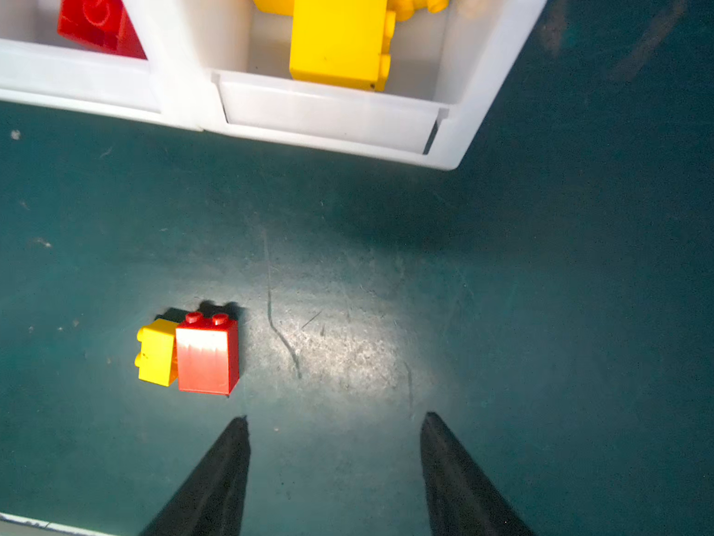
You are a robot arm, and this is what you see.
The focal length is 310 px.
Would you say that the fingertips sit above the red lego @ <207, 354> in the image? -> No
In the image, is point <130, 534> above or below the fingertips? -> Below
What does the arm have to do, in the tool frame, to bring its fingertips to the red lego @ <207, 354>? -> Left by 6.8 cm, down by 4.0 cm, forward by 7.8 cm
